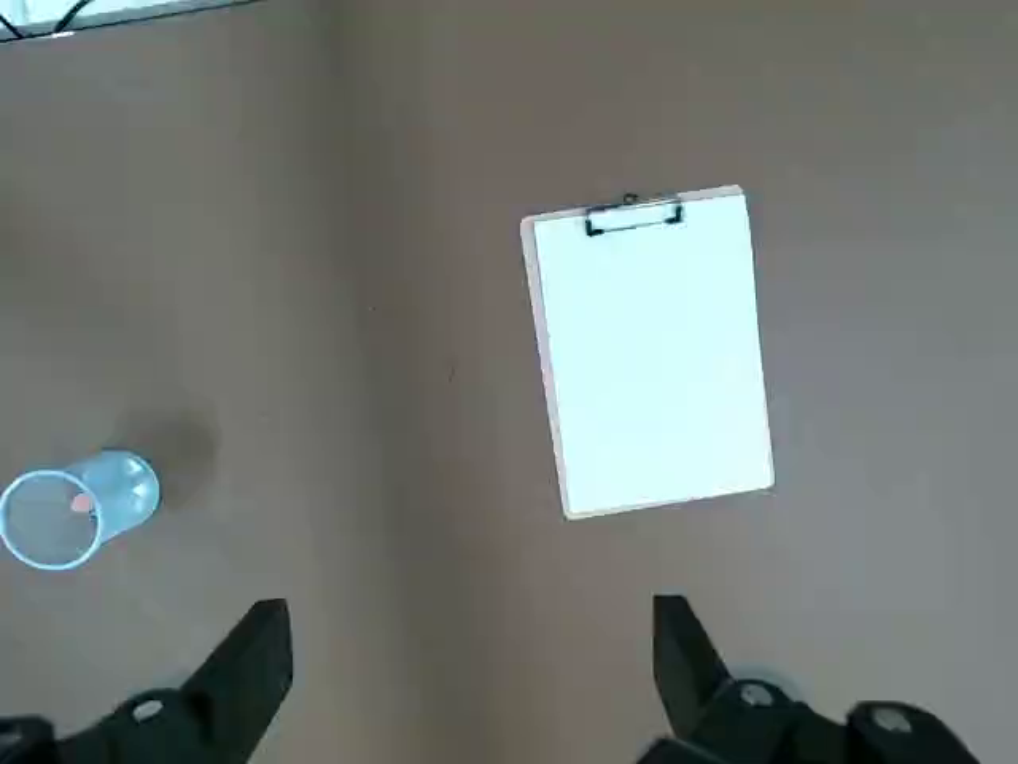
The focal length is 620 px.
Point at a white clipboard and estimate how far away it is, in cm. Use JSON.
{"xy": [651, 352], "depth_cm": 61.9}
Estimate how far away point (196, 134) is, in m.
0.587
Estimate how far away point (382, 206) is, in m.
0.598
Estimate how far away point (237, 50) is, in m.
0.580
